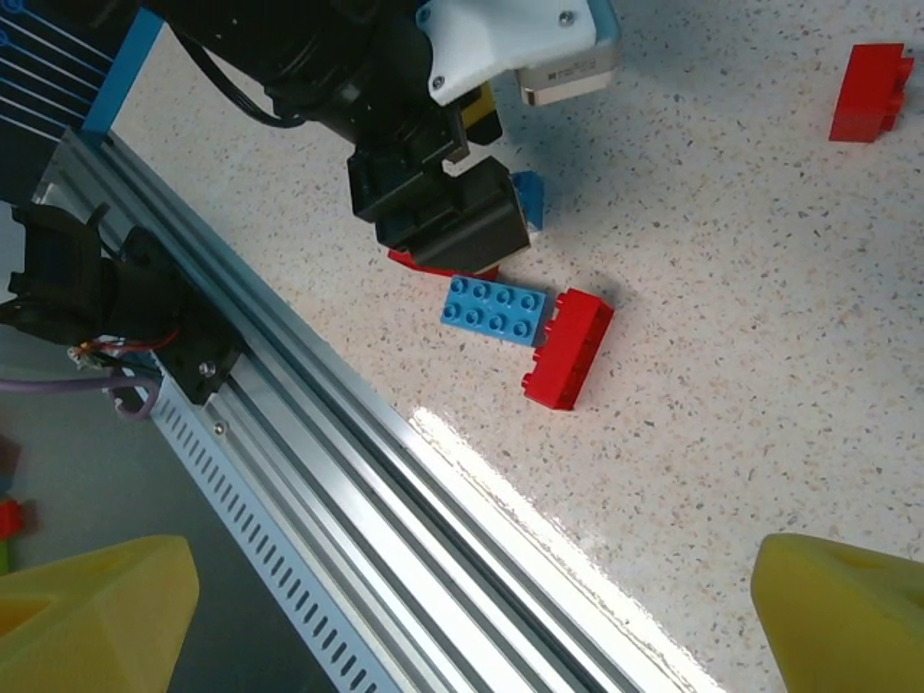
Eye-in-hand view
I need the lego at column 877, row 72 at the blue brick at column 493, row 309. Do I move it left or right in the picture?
Left
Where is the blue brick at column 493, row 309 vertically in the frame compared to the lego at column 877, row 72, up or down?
Down
